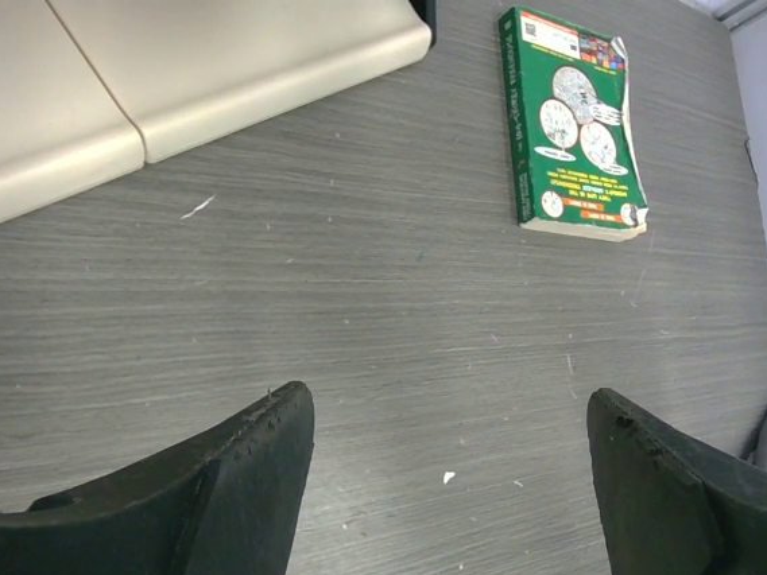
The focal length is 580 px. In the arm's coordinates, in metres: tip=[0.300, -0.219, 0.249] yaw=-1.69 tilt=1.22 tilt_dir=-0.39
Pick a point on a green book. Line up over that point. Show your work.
Green book: pixel (578, 191)
Where the gripper would land: (219, 443)
Offset right in the image ≈ 0.267 m
Offset up in the image ≈ 0.221 m
Image right, in the arm's axes = (cos(yaw), sin(yaw)) = (cos(-1.69), sin(-1.69)) = (-0.119, -0.993)
Image up, in the arm's axes = (-sin(yaw), cos(yaw)) = (0.993, -0.119)
Move = offset right × image right + offset up × image up = 0.267 × (-0.119, -0.993) + 0.221 × (0.993, -0.119) = (0.188, -0.291) m
New position = tip + move = (0.300, -0.219) + (0.188, -0.291) = (0.488, -0.510) m
Distance to move = √(0.188² + (-0.291)²) = 0.346 m
Lined up before moving (within 0.02 m)? 0.346 ≥ 0.02, so no
